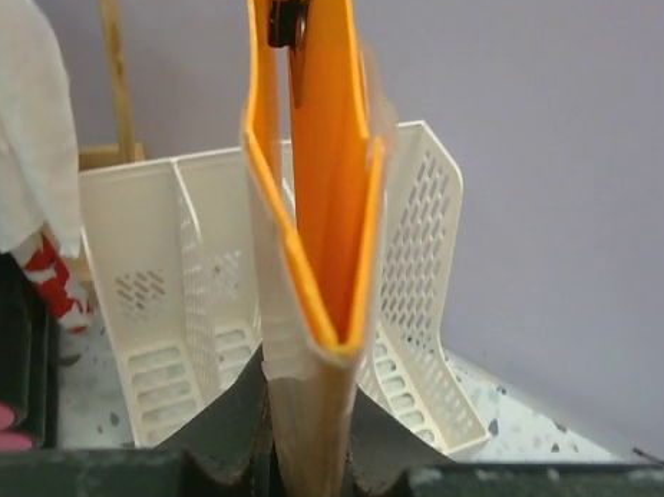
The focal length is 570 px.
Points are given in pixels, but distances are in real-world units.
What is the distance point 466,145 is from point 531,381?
32.7 cm

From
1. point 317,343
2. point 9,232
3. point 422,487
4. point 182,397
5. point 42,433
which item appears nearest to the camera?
point 422,487

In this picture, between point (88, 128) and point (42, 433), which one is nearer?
point (42, 433)

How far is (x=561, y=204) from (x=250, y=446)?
520mm

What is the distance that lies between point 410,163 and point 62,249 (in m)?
0.337

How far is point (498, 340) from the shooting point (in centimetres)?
68.9

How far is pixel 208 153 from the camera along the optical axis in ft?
1.558

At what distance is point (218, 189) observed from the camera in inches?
20.04

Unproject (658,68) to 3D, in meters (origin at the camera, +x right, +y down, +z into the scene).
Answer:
(0.243, -0.134, 0.438)

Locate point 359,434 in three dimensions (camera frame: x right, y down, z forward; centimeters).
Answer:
(0.4, 2.8, 8.4)

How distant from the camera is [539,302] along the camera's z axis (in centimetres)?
62.4

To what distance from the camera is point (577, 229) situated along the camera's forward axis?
549mm

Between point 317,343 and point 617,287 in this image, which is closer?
point 317,343

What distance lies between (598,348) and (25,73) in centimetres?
59.7

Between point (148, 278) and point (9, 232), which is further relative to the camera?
point (148, 278)

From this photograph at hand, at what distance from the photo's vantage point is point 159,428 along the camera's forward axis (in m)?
0.578

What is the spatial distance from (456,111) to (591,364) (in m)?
0.331

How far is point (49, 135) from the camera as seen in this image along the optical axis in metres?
0.361

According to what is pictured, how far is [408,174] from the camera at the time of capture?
1.932ft

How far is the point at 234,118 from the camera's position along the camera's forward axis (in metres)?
0.662

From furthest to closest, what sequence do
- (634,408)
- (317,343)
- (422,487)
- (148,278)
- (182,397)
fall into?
(634,408), (182,397), (148,278), (317,343), (422,487)

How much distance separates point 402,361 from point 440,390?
6.7cm

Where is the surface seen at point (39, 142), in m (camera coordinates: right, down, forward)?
(-0.188, -0.068, 0.357)
